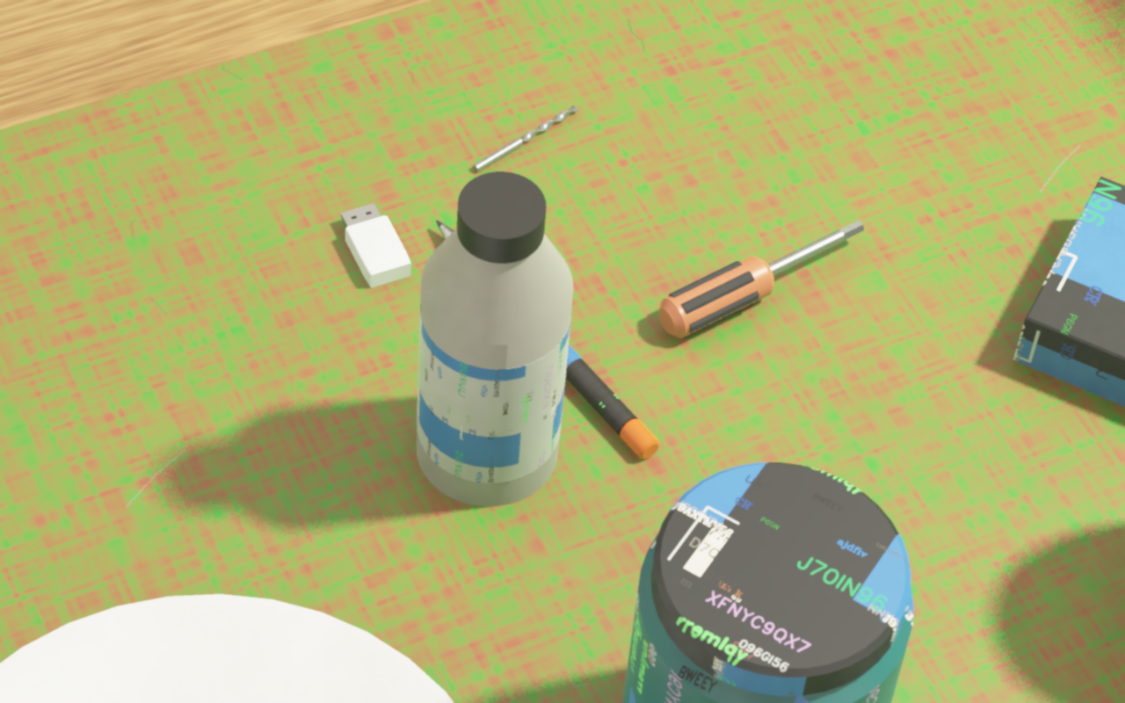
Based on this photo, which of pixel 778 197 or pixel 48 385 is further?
pixel 778 197

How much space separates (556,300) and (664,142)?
0.203m

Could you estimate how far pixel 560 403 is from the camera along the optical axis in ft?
3.530

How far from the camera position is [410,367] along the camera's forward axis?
1134 mm

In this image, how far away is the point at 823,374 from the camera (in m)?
1.143

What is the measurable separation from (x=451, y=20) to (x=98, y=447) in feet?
0.849

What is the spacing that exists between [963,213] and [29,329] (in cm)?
37.3

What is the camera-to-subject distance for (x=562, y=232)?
1180 mm

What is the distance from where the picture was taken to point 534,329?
1.021 metres

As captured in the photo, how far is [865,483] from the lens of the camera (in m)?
1.112

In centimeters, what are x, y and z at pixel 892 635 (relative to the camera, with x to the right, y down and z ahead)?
(10.3, 8.9, 93.3)

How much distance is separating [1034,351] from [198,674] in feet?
1.133

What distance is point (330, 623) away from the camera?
104.0 cm

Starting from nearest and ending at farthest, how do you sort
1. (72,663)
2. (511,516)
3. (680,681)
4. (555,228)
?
(680,681)
(72,663)
(511,516)
(555,228)

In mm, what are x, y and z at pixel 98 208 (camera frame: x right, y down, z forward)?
(-183, -56, 1174)

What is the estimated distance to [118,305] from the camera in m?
1.145

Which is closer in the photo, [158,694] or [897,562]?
[897,562]
